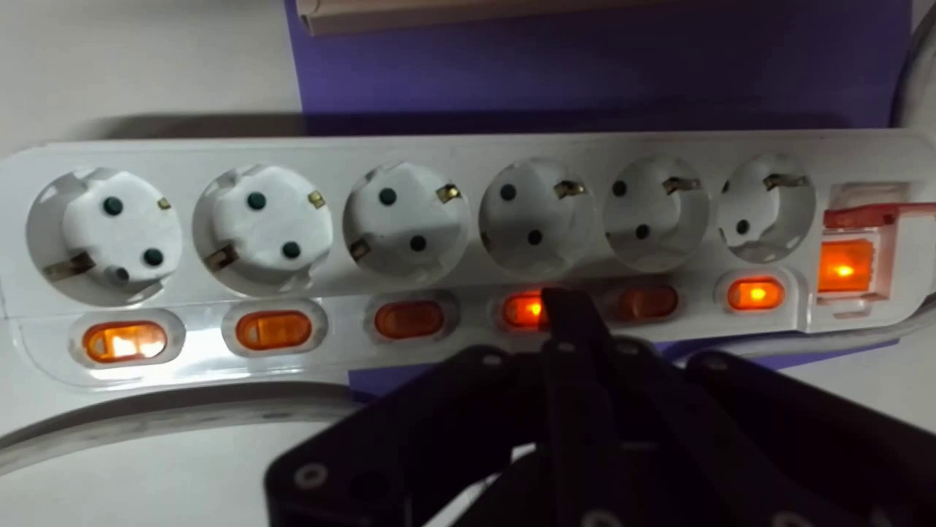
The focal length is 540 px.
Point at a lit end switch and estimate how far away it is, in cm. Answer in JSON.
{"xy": [844, 267], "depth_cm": 20.2}
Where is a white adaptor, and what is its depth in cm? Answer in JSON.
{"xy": [473, 288], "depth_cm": 17.6}
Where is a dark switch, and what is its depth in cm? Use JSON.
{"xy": [409, 319], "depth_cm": 17.3}
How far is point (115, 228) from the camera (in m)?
0.17
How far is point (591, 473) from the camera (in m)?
0.08
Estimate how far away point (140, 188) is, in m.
0.16
